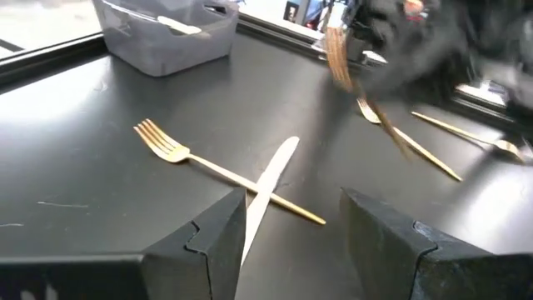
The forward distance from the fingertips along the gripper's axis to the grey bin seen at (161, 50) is 29.9 centimetres.
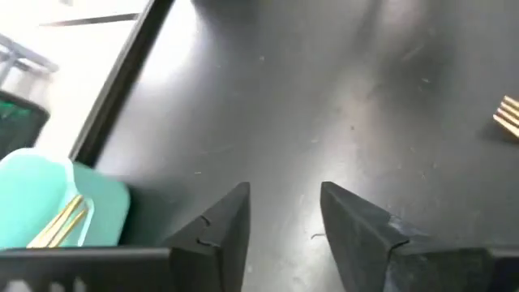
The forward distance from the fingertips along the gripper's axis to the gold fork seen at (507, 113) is 7.8 centimetres.
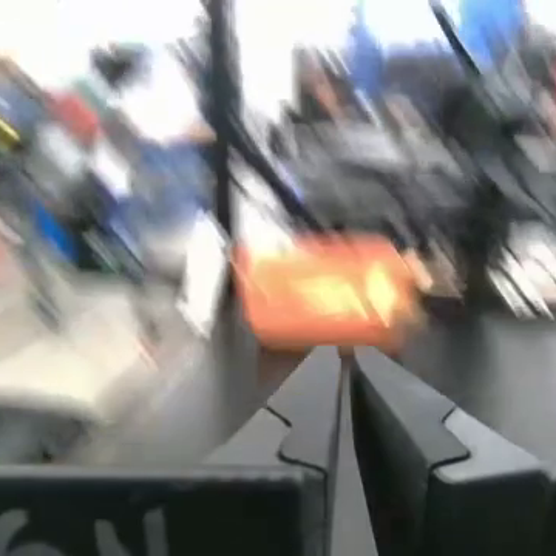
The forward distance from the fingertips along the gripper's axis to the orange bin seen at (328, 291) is 41.8 centimetres.
